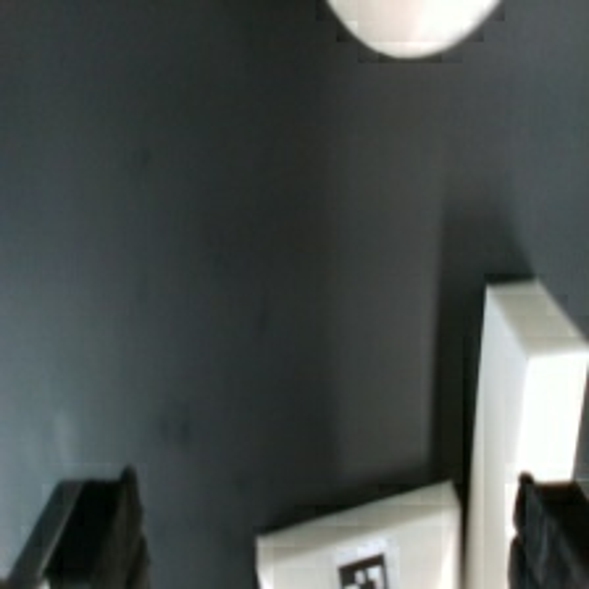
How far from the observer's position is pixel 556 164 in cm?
14.9

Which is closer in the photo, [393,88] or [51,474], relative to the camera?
[393,88]

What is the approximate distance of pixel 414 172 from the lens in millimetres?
147

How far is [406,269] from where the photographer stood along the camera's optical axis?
0.156 meters

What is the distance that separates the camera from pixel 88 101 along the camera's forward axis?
13.4 cm

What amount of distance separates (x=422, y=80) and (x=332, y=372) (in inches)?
2.71

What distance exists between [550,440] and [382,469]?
0.209ft

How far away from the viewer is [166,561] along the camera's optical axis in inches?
7.18

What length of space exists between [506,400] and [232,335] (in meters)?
0.099

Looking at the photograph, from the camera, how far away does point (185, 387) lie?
16.2 cm

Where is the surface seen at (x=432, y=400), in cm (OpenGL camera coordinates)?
(5.5, -2.6, -17.0)

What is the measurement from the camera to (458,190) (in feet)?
0.490

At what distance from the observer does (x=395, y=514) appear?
6.94 inches

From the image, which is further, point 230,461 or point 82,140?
point 230,461

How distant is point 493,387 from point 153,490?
136 millimetres

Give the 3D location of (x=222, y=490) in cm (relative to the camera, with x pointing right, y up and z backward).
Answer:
(-3.2, -4.8, -17.5)

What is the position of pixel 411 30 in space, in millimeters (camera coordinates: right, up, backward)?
(25, 32, -91)

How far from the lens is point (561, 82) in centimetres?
14.2

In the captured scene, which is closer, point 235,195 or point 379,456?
point 235,195

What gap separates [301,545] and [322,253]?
0.073 meters

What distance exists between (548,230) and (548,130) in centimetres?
2.2
